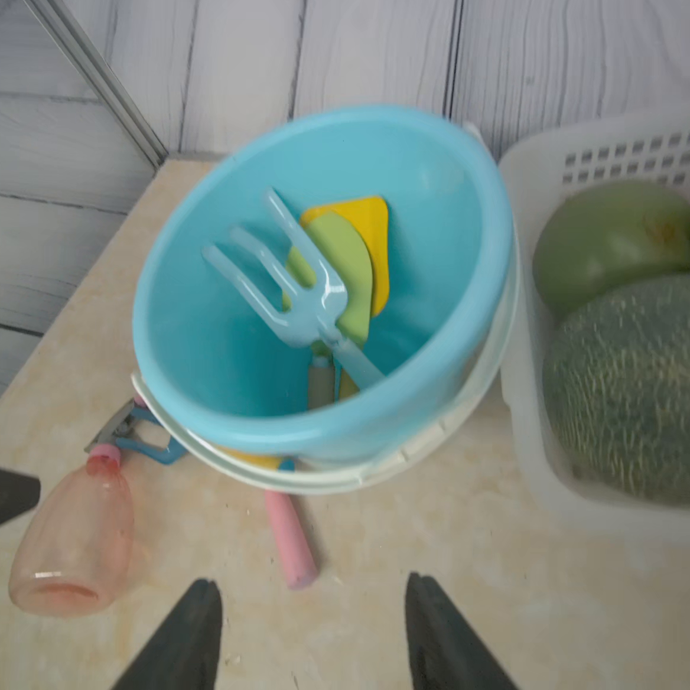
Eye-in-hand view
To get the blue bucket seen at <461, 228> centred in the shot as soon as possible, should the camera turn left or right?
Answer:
Right.
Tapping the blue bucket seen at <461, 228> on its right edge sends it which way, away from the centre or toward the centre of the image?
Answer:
Toward the centre.
